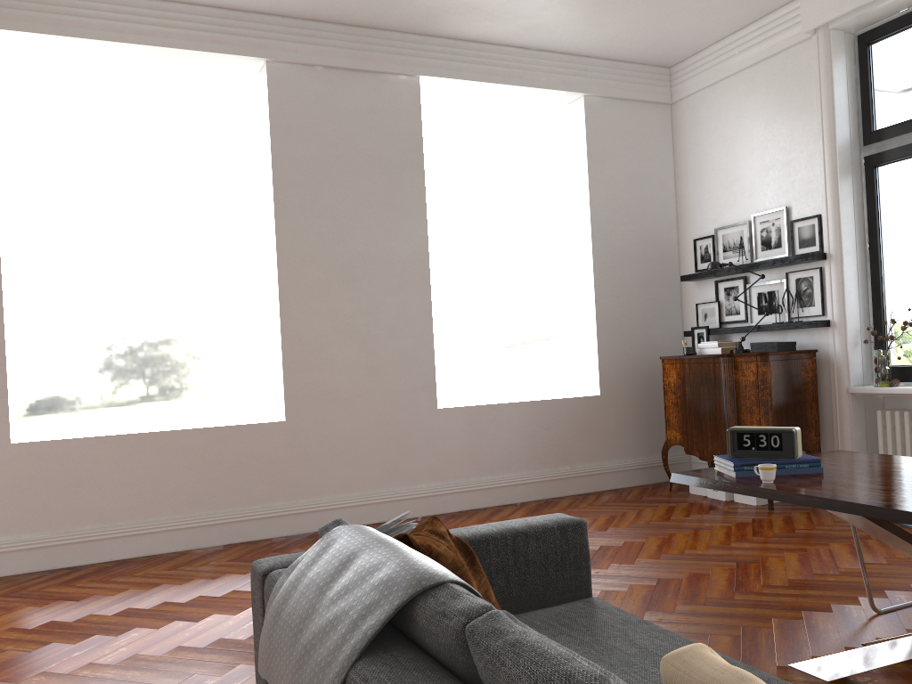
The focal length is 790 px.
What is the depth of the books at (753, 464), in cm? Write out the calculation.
Edges: (714, 464), (820, 464)
Actual size ≈ 43.6 cm
Apparent size = 820 - 714 = 106 px
Distance = focal length × actual size / apparent size = 790 × 43.6 / 106 = 324.9 cm
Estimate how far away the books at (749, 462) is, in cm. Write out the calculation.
Edges: (713, 461), (820, 460)
Actual size ≈ 43.9 cm
Apparent size = √((820 - 713)² + (461 - 460)²) = 107 px
Distance = focal length × actual size / apparent size = 790 × 43.9 / 107 = 324.1 cm
